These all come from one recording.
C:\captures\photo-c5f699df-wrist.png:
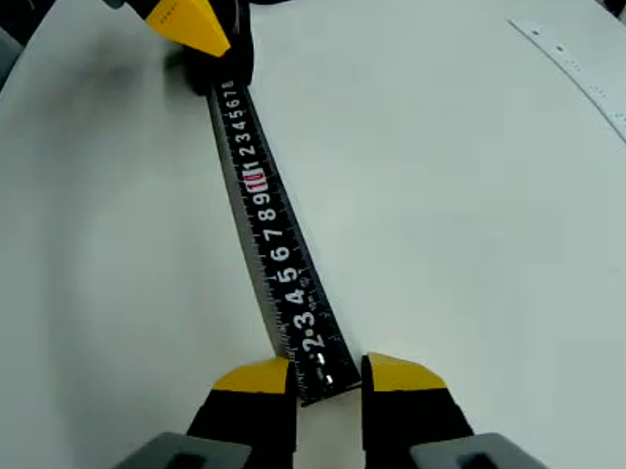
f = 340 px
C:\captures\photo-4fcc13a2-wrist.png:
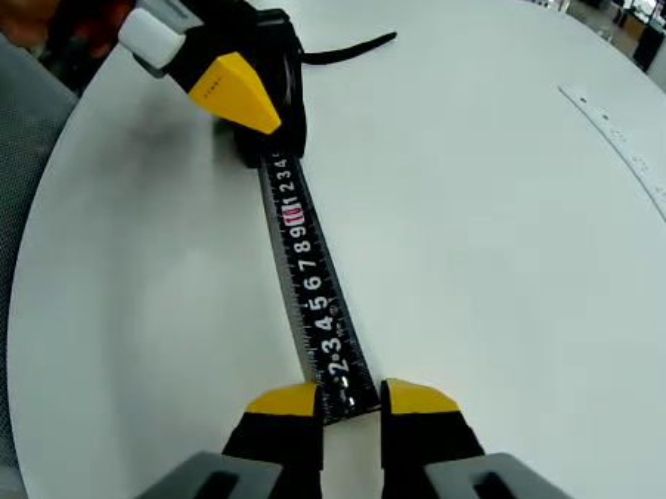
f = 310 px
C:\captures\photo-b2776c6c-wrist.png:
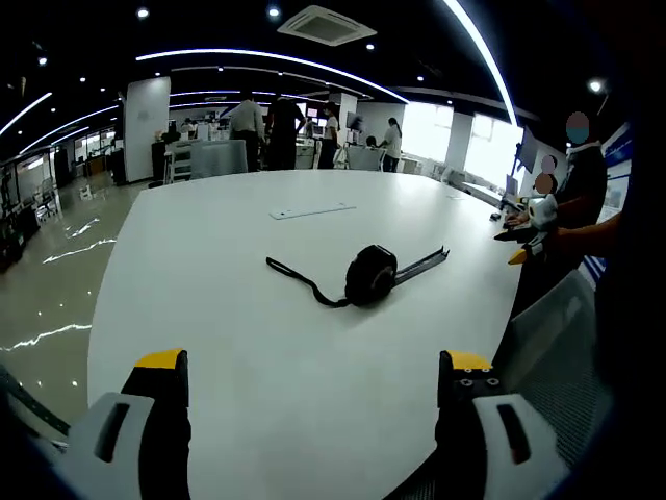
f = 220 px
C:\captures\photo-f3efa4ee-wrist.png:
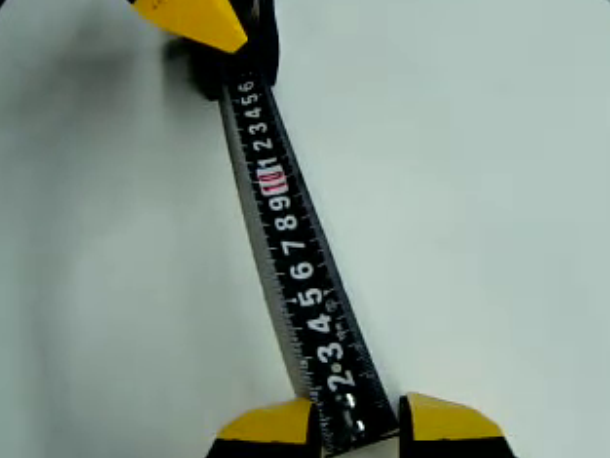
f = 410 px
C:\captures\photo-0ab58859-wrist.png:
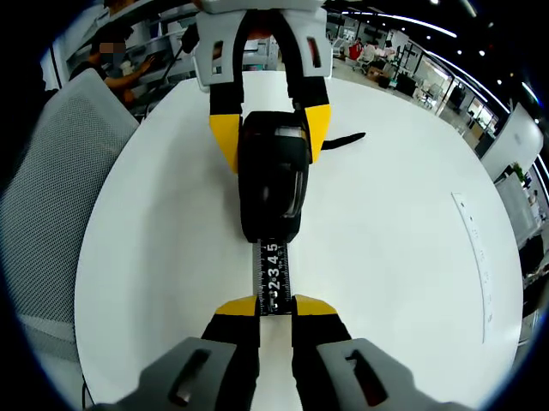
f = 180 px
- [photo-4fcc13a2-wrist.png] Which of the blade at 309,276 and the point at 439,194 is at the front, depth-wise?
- The blade at 309,276, I think.
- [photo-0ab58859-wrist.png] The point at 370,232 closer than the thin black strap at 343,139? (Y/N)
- Y
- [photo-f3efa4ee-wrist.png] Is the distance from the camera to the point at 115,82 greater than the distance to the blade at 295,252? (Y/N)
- Y
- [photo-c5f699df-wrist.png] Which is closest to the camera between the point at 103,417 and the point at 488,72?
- It looks like the point at 103,417 is nearer.
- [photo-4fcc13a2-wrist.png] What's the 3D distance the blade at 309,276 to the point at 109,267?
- Close to 128 millimeters.
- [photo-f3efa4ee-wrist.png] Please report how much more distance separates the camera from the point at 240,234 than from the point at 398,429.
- I'd say 54 millimeters.
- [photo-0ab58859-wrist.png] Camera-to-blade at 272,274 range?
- Maybe 121 millimeters.
